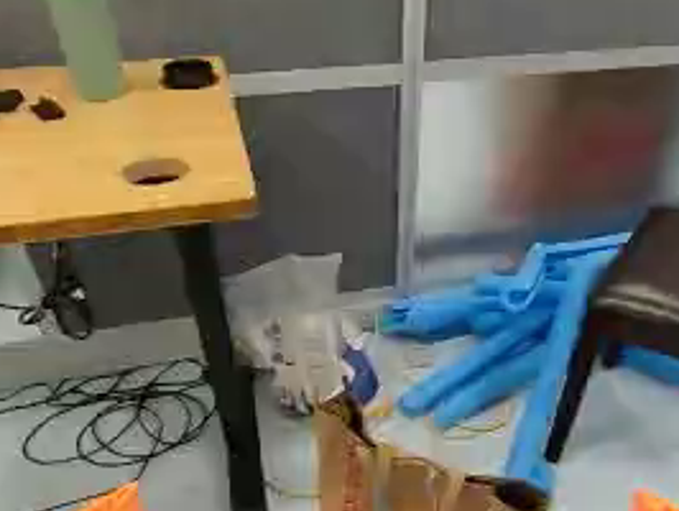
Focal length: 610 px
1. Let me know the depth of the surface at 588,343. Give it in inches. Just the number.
40.6
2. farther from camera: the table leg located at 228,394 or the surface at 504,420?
surface at 504,420
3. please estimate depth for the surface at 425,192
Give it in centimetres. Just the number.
147.7
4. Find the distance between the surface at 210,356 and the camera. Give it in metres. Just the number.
1.029
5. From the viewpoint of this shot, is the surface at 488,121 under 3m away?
Yes.
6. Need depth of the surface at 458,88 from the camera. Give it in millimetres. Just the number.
1371
